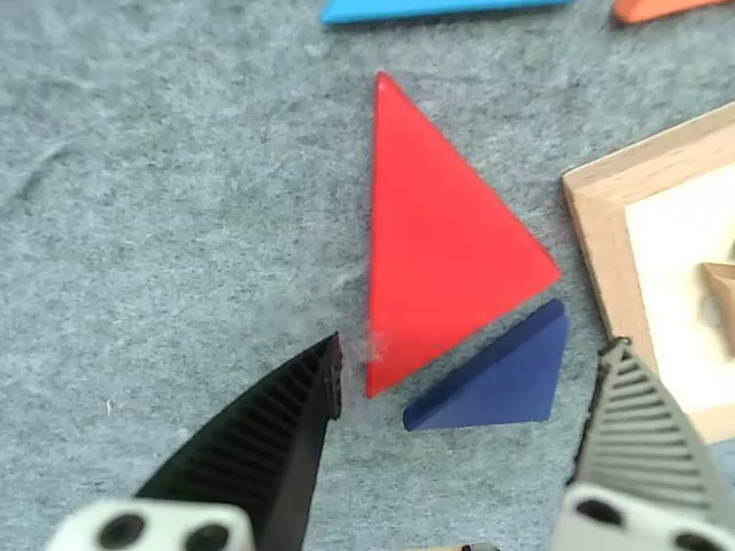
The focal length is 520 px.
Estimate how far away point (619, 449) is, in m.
0.085
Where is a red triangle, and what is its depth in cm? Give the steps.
Position in the image: (455, 261)
Edge pixels: (372, 234), (534, 239)
Apparent span = √((534 - 372)² + (239 - 234)²) = 162 px
Physical span ≈ 4.0 cm
Distance from the camera = focal length × physical span / apparent span = 520 × 4.0 / 162 = 12.8 cm
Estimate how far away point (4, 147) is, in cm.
11.6
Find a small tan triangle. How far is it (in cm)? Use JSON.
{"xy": [720, 274], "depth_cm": 13.4}
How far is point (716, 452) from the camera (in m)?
0.202
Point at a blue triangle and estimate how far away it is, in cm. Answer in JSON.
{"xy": [507, 385], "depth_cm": 15.8}
